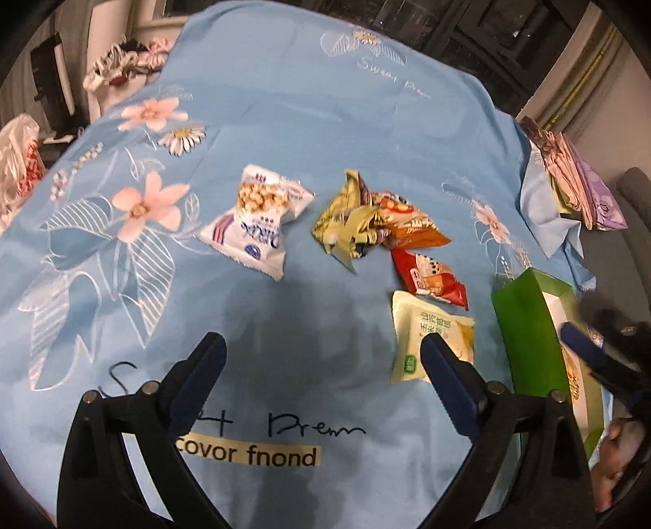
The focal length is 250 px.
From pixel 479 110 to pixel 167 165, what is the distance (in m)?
0.681

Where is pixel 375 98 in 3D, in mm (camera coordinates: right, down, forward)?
(101, -344, 421)

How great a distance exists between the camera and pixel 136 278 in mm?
141

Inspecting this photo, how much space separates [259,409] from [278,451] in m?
0.030

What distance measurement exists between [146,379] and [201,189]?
17.0 cm

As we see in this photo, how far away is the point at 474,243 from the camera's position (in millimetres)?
329

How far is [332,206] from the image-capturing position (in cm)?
20.7

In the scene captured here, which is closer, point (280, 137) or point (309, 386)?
point (309, 386)

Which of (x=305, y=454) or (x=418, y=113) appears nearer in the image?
(x=305, y=454)

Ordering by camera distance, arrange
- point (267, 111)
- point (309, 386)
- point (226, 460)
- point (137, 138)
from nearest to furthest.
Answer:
1. point (226, 460)
2. point (309, 386)
3. point (137, 138)
4. point (267, 111)

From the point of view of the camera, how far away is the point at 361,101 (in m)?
0.417

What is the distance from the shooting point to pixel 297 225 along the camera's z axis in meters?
0.227

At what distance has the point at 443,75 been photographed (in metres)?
0.422

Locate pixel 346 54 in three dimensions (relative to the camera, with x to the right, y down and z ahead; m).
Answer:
(0.039, -0.432, 0.371)

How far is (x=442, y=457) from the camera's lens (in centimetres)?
14.2

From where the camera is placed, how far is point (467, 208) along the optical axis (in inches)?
15.12

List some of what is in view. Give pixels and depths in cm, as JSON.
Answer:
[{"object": "red packet", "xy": [431, 277], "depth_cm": 23.4}, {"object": "orange packet", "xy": [414, 227], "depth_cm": 21.6}, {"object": "blue floral sheet", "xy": [284, 121], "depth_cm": 31.9}, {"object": "white packet", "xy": [260, 219], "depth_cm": 17.9}, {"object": "pale yellow-green packet", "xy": [423, 325], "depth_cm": 19.1}, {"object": "green box", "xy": [525, 337], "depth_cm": 21.1}]
